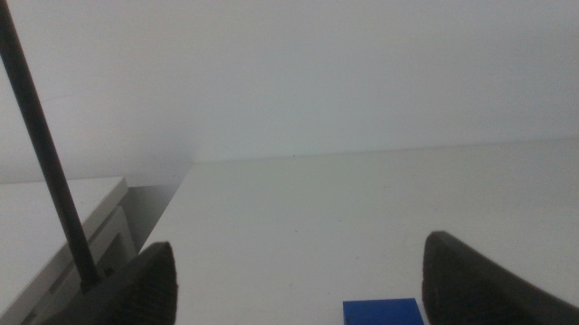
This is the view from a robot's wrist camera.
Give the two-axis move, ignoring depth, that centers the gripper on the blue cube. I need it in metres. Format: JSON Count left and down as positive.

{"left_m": -0.058, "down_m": 0.121}

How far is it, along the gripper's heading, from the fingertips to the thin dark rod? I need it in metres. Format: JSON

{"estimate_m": 0.275}

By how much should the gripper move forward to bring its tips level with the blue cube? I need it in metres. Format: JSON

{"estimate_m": 0.116}

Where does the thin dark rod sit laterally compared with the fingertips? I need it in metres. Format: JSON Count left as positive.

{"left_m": 0.238}

